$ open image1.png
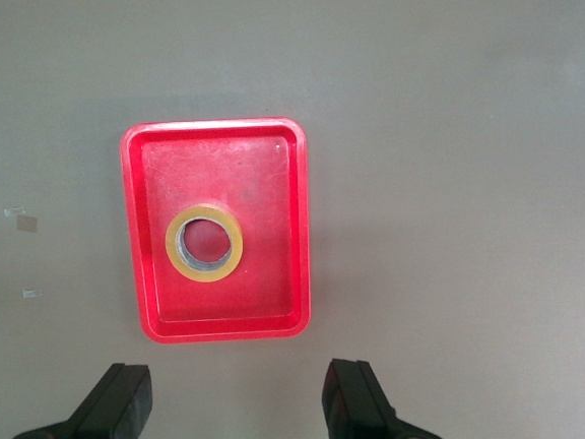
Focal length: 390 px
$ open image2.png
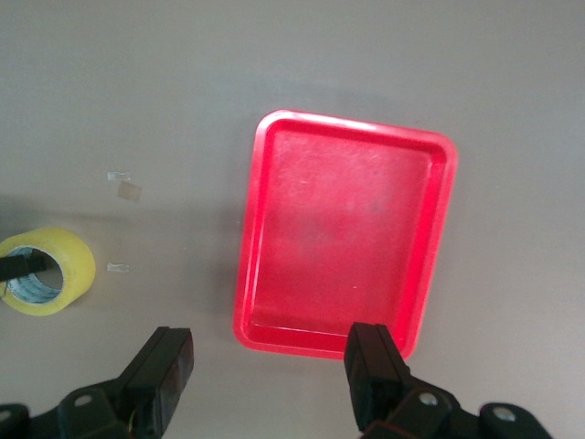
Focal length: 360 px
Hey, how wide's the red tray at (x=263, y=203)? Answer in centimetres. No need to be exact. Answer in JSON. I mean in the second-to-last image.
{"value_cm": 27}
